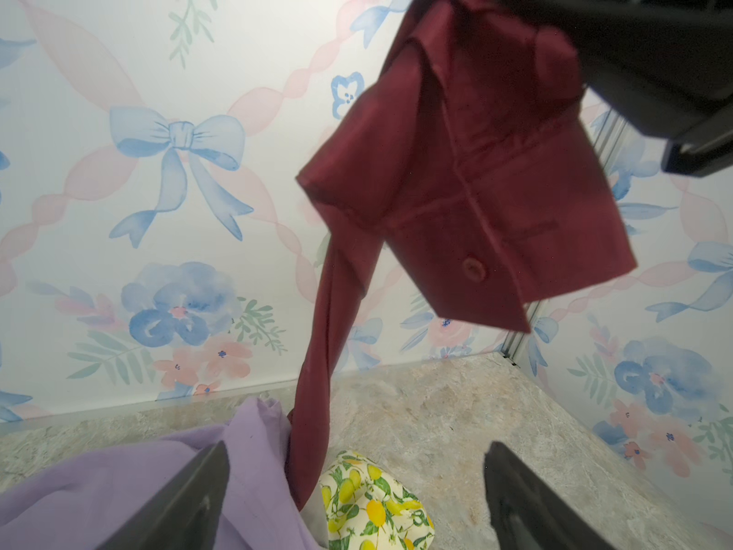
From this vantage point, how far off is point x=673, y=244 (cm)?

60.6 cm

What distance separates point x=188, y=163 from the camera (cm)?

38.5 cm

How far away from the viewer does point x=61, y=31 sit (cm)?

29.6 cm

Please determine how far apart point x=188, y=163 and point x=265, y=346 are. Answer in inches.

11.8 in

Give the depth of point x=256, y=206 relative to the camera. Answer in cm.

44.3 cm

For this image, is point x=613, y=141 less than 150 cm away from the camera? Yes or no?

Yes

